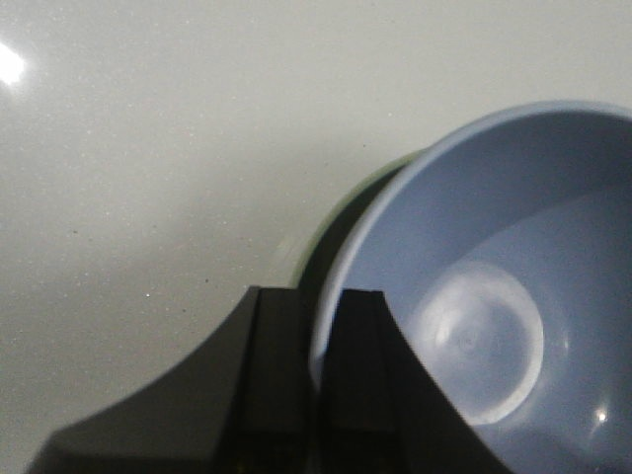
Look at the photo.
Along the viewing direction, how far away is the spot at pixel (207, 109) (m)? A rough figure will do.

roughly 0.19 meters

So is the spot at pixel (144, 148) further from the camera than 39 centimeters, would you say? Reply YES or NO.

NO

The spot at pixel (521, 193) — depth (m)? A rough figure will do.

roughly 0.16 meters

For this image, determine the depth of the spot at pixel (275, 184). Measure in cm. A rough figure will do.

roughly 20 centimeters

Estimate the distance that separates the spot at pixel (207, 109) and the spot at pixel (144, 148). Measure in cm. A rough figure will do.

roughly 3 centimeters

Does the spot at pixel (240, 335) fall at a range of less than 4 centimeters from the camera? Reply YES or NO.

NO

